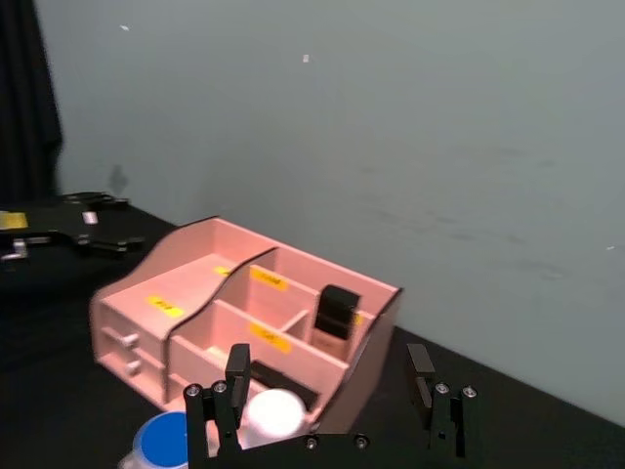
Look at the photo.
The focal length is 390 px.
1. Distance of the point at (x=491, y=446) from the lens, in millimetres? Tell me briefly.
It's about 409 mm away.
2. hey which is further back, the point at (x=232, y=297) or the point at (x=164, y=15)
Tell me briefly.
That's the point at (x=164, y=15).
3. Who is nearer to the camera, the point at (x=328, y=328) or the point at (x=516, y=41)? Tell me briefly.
Looks like the point at (x=328, y=328).
